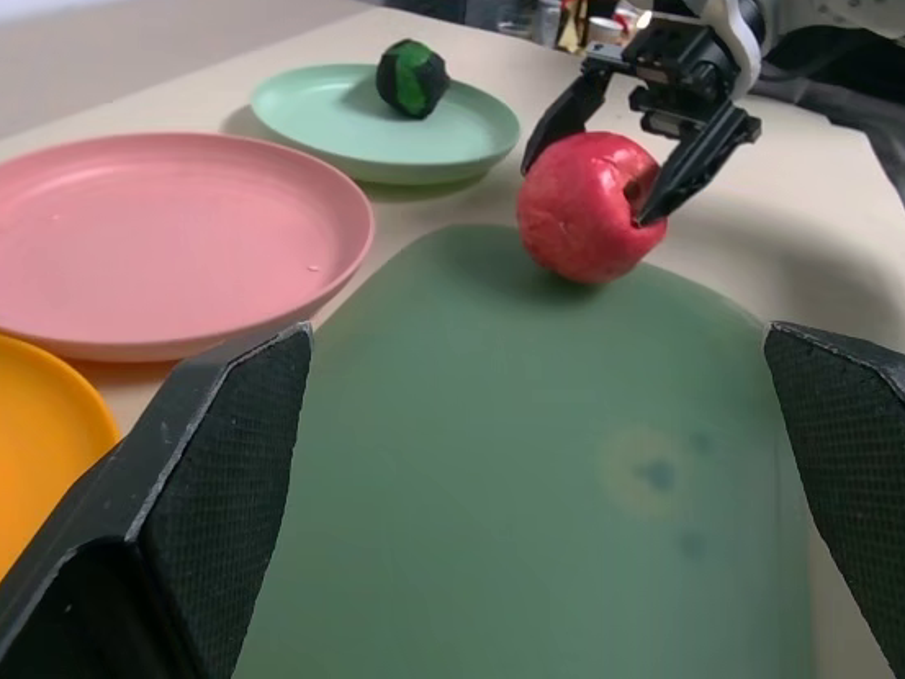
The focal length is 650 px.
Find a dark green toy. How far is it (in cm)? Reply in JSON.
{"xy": [411, 72], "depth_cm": 48.2}
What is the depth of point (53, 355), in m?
0.22
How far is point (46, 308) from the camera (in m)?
0.27
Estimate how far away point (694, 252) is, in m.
0.41
